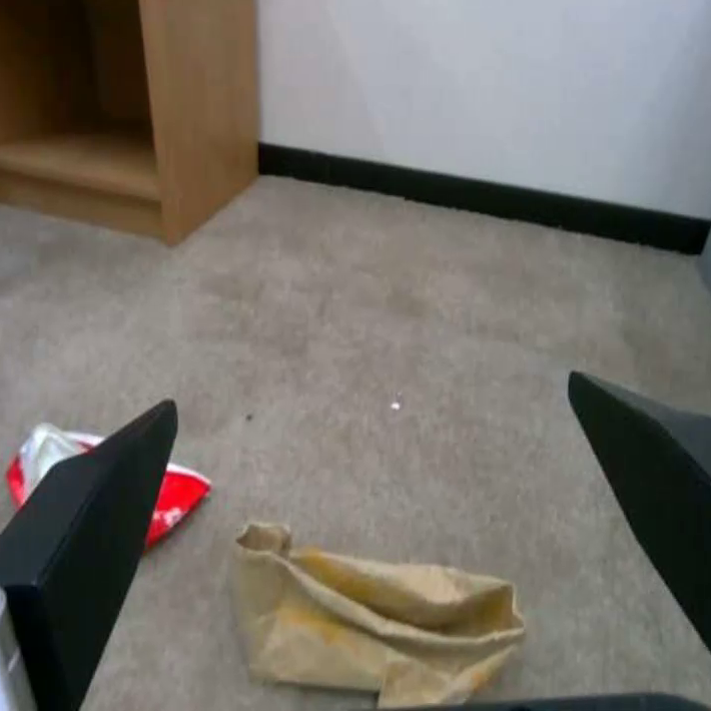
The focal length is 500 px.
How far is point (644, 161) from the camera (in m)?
0.814
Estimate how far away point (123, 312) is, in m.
0.636
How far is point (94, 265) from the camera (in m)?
0.719
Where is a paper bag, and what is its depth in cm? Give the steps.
Location: (376, 615)
Edge pixels: (233, 593), (508, 660)
Apparent span = sqrt((508 - 233)^2 + (660 - 593)^2) = 283 px
Actual span ≈ 17.5 cm
Distance = focal length * actual span / apparent span = 500 * 17.5 / 283 = 30.9 cm
